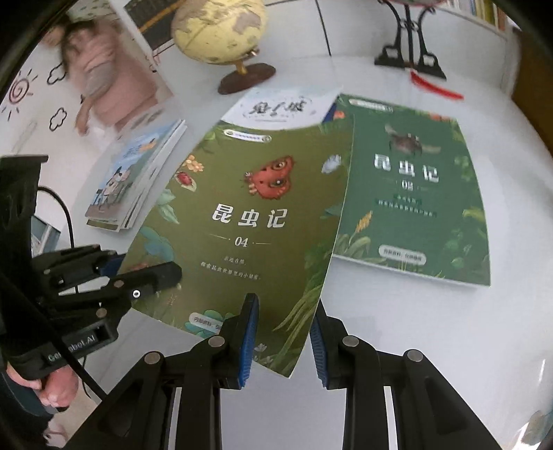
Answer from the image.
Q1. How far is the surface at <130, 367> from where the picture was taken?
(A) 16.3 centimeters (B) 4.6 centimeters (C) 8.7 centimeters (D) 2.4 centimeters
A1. A

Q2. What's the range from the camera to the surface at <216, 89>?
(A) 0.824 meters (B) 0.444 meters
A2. B

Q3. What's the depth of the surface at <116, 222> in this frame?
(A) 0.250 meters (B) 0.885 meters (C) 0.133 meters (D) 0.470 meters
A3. A

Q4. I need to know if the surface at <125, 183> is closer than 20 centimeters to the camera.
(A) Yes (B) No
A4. B

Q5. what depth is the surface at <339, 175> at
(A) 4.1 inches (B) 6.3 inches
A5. B

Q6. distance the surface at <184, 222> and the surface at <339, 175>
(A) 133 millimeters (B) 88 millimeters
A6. A

